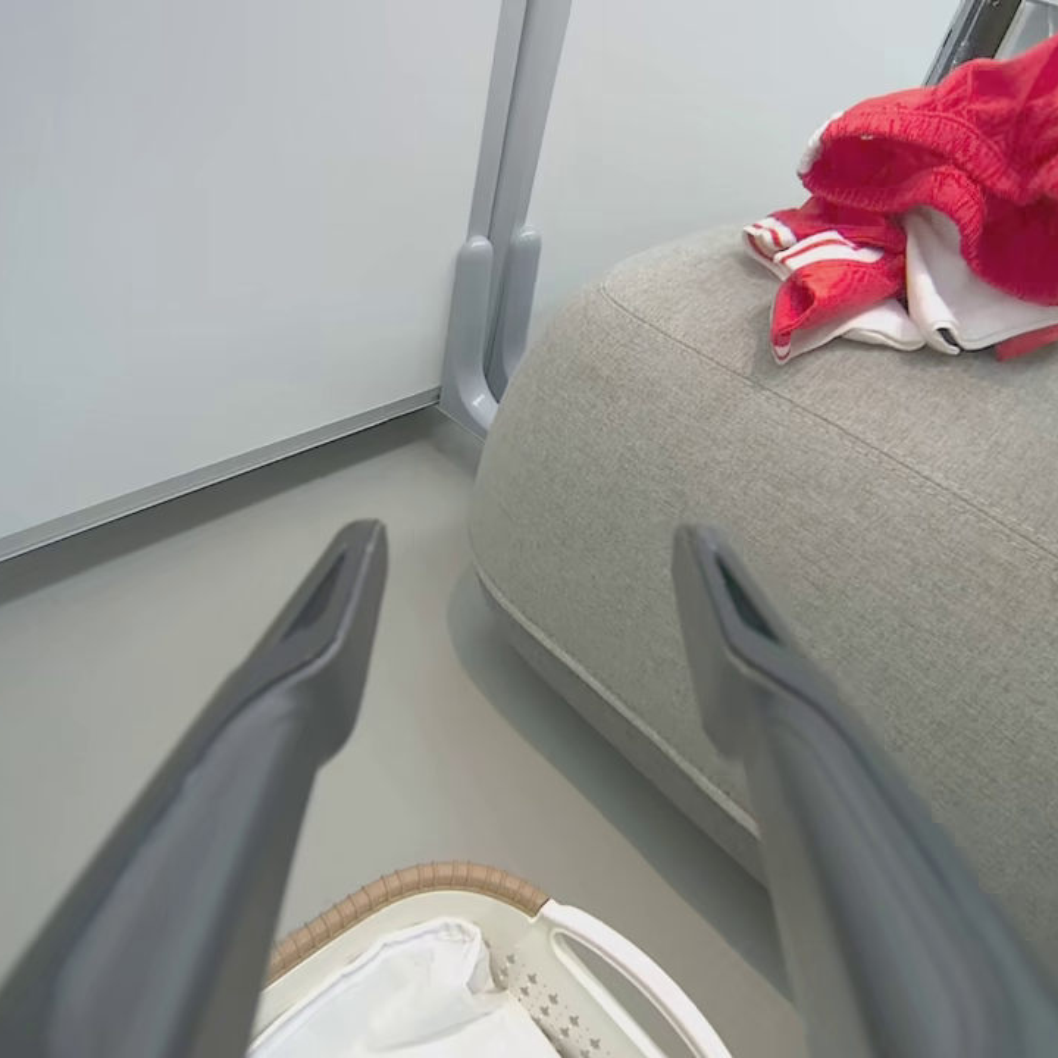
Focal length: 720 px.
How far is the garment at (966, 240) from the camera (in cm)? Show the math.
Physical size ≈ 12.9 cm
Opposite edges: (964, 347), (970, 62)
Apparent size = √((970 − 964)² + (347 − 62)²) = 285 px
Distance from the camera = focal length × physical size ÷ apparent size = 720 × 12.9 ÷ 285 = 32.6 cm
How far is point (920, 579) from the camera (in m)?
0.303
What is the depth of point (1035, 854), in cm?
28.9
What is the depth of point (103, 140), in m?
0.403
